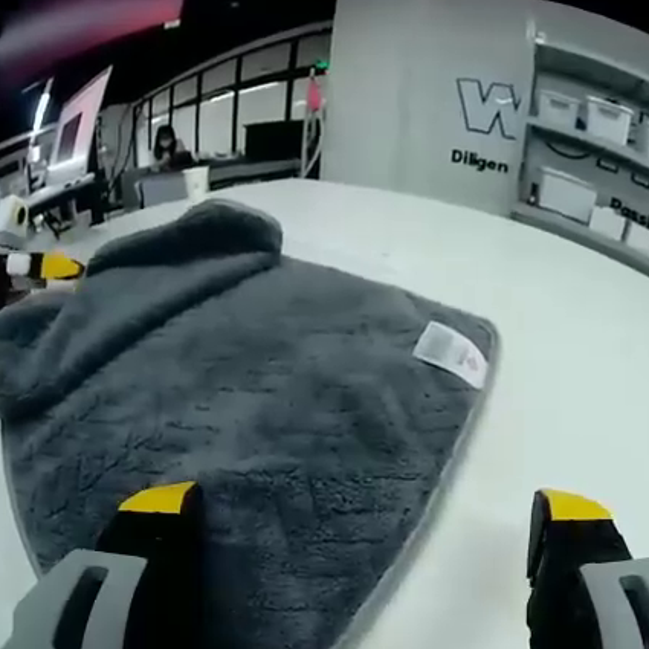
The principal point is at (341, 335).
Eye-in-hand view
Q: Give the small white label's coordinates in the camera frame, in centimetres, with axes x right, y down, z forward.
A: (5.7, 0.1, 21.3)
